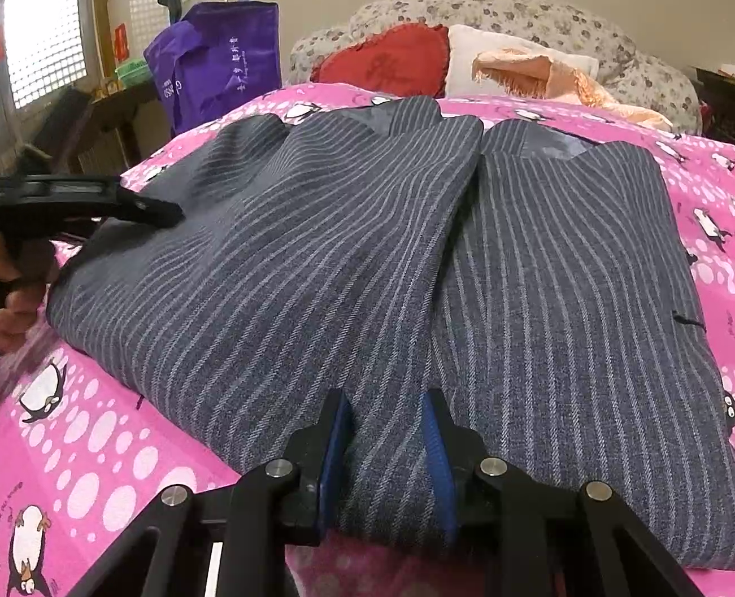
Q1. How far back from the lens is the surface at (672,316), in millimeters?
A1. around 113 mm

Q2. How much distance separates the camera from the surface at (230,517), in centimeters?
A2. around 5.9 cm

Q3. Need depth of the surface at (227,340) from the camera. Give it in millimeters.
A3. around 130 mm

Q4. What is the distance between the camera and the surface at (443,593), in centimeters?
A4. around 7.3 cm

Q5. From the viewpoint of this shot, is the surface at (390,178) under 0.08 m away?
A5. no

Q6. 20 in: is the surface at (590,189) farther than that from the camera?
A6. no

